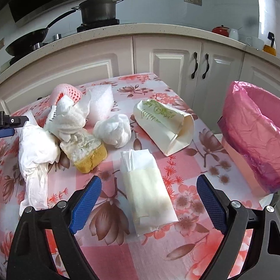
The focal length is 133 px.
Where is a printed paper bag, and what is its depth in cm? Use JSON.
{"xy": [163, 125], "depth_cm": 19.5}
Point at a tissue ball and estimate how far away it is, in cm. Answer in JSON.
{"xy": [114, 131], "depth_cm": 16.5}
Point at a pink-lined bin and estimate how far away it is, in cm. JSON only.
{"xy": [256, 150], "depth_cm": 15.4}
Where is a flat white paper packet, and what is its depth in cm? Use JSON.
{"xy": [146, 189], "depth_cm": 12.9}
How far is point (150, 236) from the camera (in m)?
0.114
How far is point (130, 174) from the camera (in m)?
0.140
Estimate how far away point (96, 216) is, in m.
0.127
